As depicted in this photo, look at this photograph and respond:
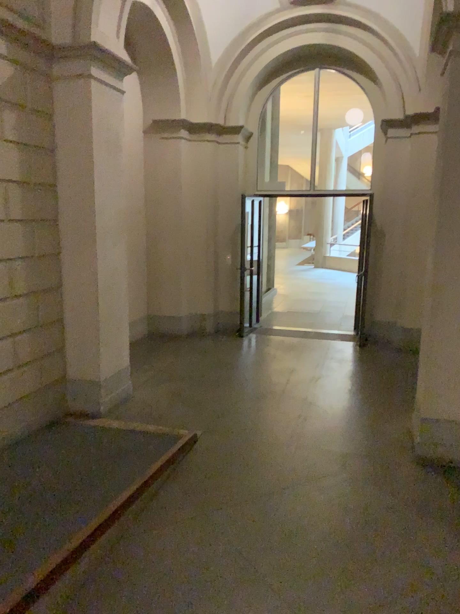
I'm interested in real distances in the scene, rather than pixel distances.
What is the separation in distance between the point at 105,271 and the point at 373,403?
2807mm

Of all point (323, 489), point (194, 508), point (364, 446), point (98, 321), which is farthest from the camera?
point (98, 321)

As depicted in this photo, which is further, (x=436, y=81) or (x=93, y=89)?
(x=93, y=89)

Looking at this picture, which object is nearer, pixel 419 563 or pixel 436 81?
pixel 419 563

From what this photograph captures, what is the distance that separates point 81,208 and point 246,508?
2.73 meters

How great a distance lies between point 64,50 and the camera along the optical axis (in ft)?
13.3

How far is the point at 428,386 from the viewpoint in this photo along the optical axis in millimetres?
3771

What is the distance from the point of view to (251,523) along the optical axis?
3.01 meters

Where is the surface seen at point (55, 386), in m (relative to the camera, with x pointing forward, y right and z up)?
(4.42, -1.52, -0.70)

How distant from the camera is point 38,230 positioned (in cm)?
406

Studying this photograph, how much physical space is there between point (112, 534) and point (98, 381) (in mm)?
1842

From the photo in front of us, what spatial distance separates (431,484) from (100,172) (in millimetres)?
3476

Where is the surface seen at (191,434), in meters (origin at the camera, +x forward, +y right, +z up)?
(4.08, -0.31, -1.03)

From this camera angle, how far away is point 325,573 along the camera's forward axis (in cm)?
261

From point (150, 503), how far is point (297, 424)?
1.67 metres

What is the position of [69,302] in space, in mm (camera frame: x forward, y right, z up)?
(4465, -1414, 26)

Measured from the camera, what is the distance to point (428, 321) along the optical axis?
3.80 m

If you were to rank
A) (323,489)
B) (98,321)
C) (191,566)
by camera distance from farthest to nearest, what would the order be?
(98,321)
(323,489)
(191,566)

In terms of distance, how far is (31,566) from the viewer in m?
2.36

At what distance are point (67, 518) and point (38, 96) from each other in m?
3.09

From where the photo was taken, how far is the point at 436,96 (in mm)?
3896

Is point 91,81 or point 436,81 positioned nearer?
point 436,81

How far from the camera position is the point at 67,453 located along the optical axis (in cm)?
366
